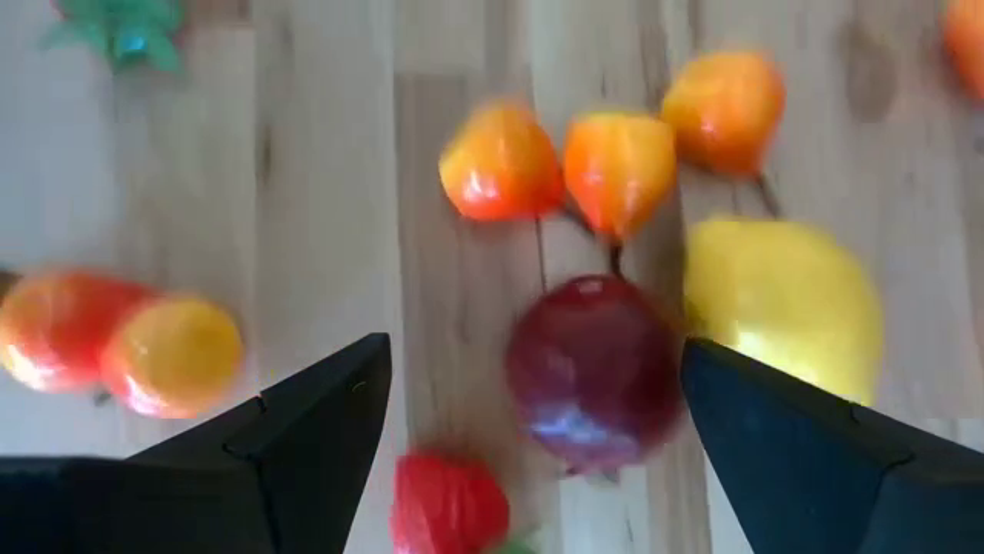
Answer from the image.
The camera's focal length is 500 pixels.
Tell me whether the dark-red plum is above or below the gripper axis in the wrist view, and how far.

Down by 1 mm.

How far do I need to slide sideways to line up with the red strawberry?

Left by 22 mm.

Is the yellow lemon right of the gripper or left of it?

Right.

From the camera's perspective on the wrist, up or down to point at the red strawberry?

Down.

